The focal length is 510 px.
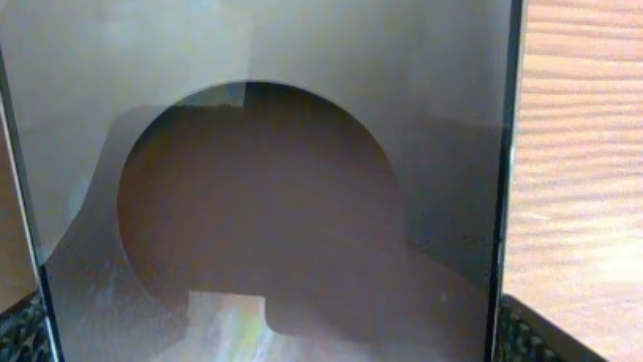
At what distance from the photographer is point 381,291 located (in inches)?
3.44

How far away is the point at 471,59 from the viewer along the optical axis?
0.074 metres

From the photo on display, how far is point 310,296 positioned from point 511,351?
33 millimetres

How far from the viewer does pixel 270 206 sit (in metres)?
0.081

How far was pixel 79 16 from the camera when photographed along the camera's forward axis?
0.220 ft

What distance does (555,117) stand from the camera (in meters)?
0.137

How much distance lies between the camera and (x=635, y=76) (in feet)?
0.473

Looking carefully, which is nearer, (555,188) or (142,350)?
(142,350)

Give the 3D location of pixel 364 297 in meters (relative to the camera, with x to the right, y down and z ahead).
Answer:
(0.007, 0.019, 0.088)

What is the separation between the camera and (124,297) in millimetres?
84

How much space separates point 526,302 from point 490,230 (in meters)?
0.083

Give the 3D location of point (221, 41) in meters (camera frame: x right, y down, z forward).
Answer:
(-0.014, -0.020, 0.070)

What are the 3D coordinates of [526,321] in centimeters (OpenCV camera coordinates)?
(3.2, 2.2, 8.3)

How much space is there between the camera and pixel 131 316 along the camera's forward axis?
86 millimetres

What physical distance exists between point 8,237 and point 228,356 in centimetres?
4.7

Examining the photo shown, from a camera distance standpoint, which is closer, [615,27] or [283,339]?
[283,339]

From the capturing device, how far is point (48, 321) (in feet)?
0.276

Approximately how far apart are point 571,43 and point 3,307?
14.3 centimetres

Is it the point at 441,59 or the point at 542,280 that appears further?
the point at 542,280

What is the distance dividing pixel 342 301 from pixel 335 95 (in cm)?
3.5

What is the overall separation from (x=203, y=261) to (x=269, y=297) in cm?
1.3
